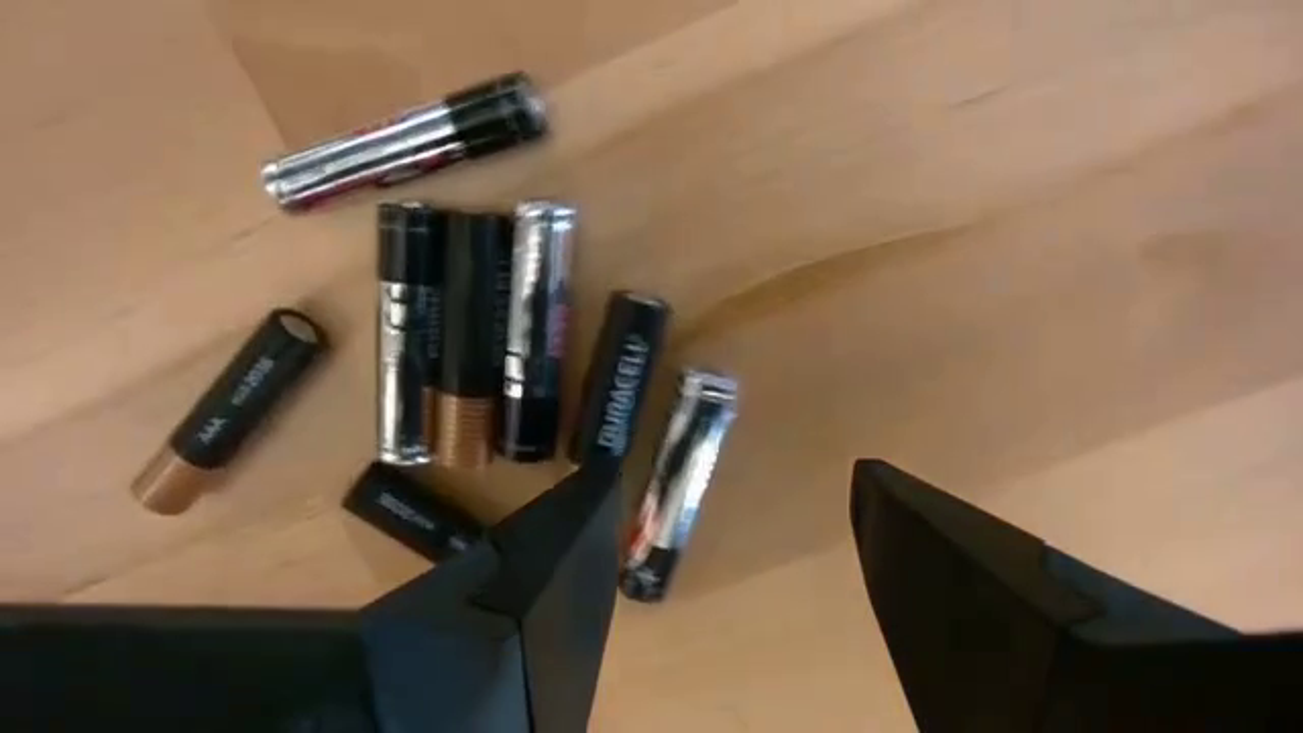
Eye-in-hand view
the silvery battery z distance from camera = 0.11 m
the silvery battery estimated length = 0.04 m
